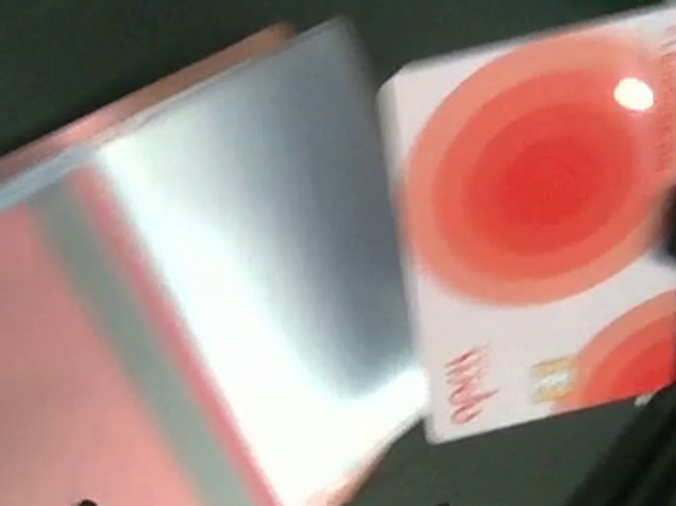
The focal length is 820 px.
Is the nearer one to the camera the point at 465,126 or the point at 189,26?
the point at 465,126

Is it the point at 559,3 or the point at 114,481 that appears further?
the point at 559,3

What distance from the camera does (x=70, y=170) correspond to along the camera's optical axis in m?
0.145

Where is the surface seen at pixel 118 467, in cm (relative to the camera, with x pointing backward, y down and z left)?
(-14.1, 3.8, 3.9)

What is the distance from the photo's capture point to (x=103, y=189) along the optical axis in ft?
0.491

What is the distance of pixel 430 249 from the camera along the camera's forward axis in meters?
0.151

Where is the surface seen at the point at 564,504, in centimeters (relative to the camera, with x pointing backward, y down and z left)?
(-28.6, 8.6, -7.7)

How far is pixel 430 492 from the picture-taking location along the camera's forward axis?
22.9 centimetres

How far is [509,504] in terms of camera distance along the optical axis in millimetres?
258

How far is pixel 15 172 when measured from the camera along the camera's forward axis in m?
0.143

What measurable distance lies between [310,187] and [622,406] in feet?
0.664

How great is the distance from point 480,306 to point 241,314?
0.158ft

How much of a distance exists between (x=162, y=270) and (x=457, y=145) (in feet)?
0.196

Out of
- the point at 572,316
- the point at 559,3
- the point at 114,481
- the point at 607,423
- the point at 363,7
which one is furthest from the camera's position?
the point at 559,3

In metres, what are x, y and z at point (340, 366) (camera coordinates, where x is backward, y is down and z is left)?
(-0.189, 0.026, 0.000)

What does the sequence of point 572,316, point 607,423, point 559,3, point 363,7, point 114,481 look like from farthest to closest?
point 559,3
point 607,423
point 363,7
point 572,316
point 114,481

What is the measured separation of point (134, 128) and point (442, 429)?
0.087 m

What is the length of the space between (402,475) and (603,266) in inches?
3.52

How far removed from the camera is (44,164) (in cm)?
14.5

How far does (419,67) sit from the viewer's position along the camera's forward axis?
13.5cm

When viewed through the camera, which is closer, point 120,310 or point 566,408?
point 120,310

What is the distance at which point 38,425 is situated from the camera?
13.1cm

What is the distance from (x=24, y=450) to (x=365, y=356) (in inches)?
3.46
